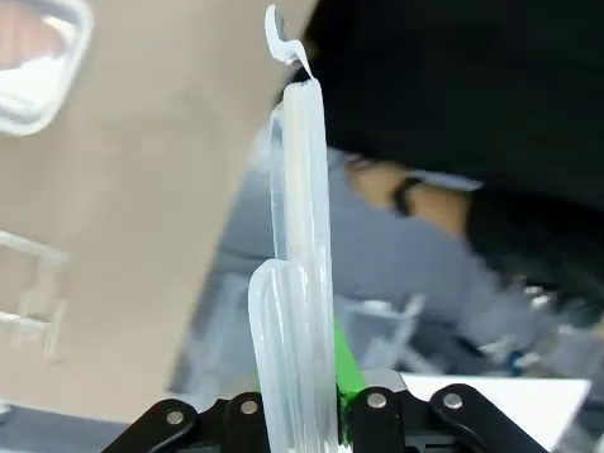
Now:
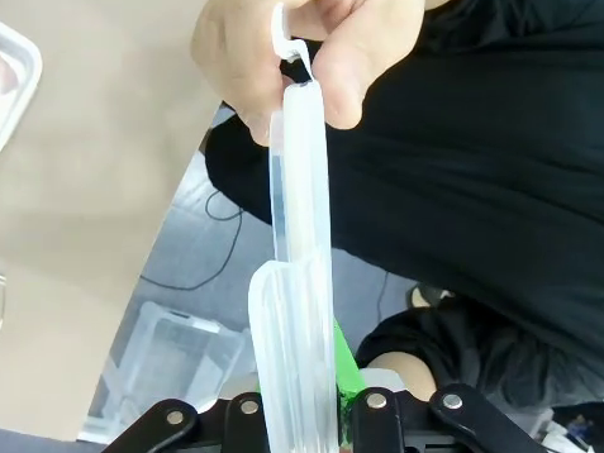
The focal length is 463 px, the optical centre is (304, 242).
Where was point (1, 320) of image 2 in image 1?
[65, 301]
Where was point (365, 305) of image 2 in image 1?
[449, 265]
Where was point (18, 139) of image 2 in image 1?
[73, 106]
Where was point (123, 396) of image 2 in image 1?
[205, 371]
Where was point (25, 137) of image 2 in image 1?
[81, 103]
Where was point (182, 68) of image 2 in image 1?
[248, 19]
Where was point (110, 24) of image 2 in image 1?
out of view
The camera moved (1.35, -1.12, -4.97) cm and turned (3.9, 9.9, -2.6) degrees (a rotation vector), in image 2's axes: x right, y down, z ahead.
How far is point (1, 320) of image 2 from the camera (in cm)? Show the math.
Match in image 1: (65, 301)
Lens distortion: too large to triangulate
Depth ≈ 46.2 cm
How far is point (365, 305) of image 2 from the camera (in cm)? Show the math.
Match in image 1: (449, 265)
Lens distortion: small
With the camera's turn undone = (449, 265) rotated by (-3.9, -9.9, 2.6) degrees = (364, 300)
Disparity in y = 300 - 305 = -5 px, too small to triangulate
Depth ≈ 210.4 cm
